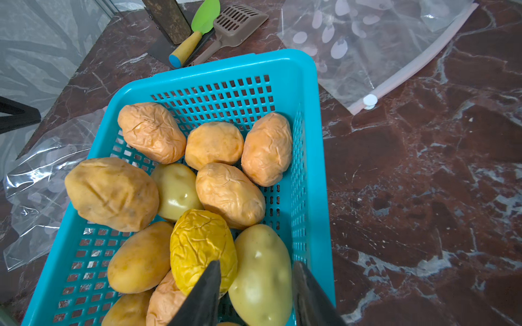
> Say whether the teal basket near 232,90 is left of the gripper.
Yes.
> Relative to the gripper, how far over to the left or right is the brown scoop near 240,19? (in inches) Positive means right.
-1.3
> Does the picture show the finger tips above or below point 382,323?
Above.
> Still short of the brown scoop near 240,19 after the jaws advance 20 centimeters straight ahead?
Yes.
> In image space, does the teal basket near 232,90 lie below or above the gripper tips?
Above.
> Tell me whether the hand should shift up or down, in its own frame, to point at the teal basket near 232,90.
up
